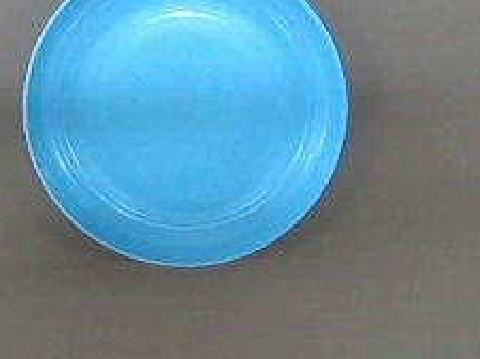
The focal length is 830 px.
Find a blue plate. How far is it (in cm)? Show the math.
Position in the image: (186, 105)
Opposite edges: (24, 107), (346, 107)
Size in pixels = 346 − 24 = 322 px
Actual size ≈ 19.6 cm
Depth = focal length × actual size / size in pixels = 830 × 19.6 / 322 = 50.5 cm
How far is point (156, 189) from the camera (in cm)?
53.1
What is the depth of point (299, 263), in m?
0.548
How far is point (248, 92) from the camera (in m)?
0.522
